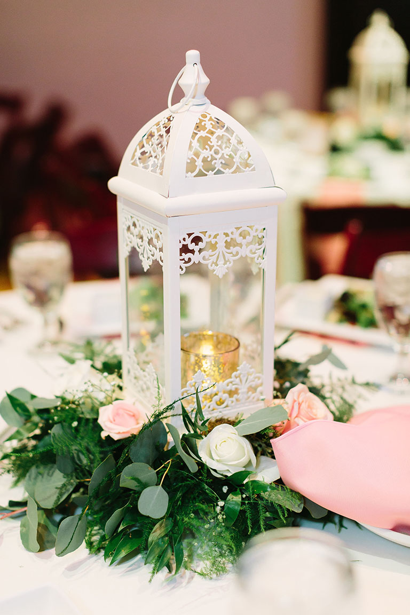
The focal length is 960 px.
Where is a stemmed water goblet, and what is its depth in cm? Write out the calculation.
Pixel: (41, 276)
Endpoints: (37, 231), (50, 347)
Apparent span = √((50 - 37)² + (347 - 231)²) = 117 px
Real span ≈ 16.5 cm
Depth = focal length · real span / apparent span = 960 · 16.5 / 117 = 135.4 cm
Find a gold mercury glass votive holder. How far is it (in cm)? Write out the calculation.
Pixel: (208, 355)
Endpoints: (181, 359), (238, 352)
Apparent span = √((238 - 181)² + (359 - 352)²) = 57 px
Real span ≈ 5.9 cm
Depth = focal length · real span / apparent span = 960 · 5.9 / 57 = 99.4 cm
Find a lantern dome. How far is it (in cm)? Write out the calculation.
Pixel: (194, 157)
Endpoints: (129, 143), (282, 190)
Apparent span = √((282 - 129)² + (190 - 143)²) = 160 px
Real span ≈ 15.3 cm
Depth = focal length · real span / apparent span = 960 · 15.3 / 160 = 91.8 cm
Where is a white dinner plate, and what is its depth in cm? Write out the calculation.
Pixel: (317, 306)
Endpoints: (277, 294), (386, 334)
Apparent span = √((386 - 277)² + (334 - 294)²) = 116 px
Real span ≈ 17.7 cm
Depth = focal length · real span / apparent span = 960 · 17.7 / 116 = 146.5 cm
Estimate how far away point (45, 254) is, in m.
1.368
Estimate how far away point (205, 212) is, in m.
0.901
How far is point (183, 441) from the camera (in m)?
0.880
